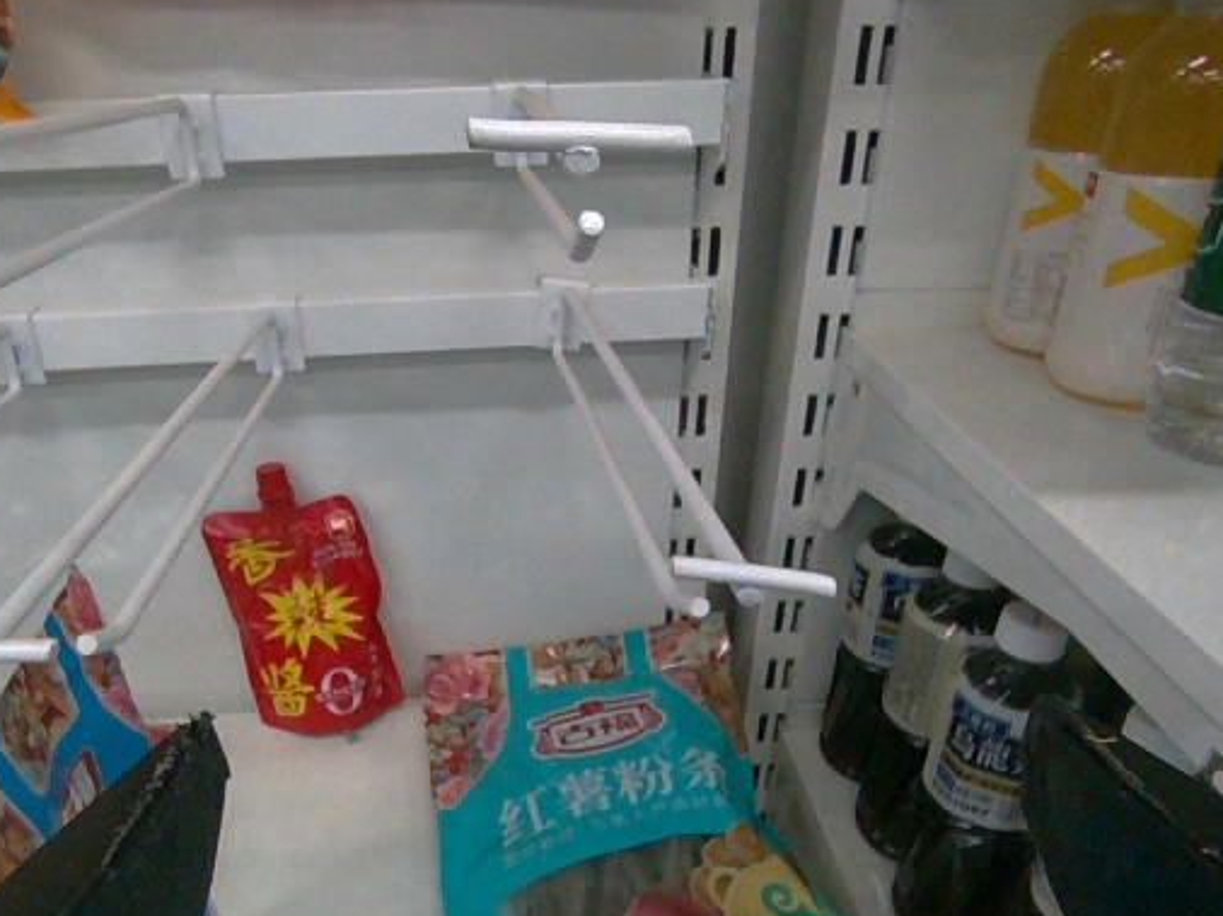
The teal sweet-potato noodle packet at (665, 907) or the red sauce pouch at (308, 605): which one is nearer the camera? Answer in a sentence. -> The teal sweet-potato noodle packet is the nearer one.
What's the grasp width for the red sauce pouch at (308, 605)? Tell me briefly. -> Best guess: 0.091m.
